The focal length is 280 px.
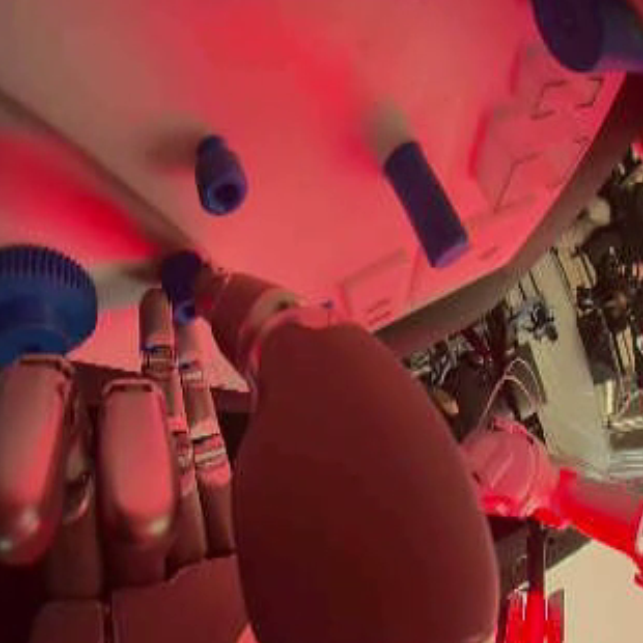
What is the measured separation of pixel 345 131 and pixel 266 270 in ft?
0.265

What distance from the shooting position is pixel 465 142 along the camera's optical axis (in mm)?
131

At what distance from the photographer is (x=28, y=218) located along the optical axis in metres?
0.058

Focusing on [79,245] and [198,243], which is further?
[198,243]

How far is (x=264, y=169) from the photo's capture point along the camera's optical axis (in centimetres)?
9.6

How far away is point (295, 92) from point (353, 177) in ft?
0.154

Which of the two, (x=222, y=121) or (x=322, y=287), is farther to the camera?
(x=322, y=287)

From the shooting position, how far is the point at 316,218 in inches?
5.33

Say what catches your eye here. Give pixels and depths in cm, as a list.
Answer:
- round blue ridged knob [28,299]: 6.6 cm

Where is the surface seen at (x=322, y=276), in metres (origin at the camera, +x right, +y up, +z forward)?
(0.001, 0.025, 0.196)

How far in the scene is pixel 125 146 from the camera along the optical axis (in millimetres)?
63

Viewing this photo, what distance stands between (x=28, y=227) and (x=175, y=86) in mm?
65

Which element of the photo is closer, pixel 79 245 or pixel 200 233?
pixel 79 245

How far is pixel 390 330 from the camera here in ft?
1.312

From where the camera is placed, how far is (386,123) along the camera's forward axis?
98 millimetres

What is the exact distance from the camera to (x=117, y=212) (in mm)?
80

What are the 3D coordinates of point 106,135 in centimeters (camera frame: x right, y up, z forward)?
(-5.4, 4.4, 5.7)

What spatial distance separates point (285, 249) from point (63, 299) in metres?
0.107
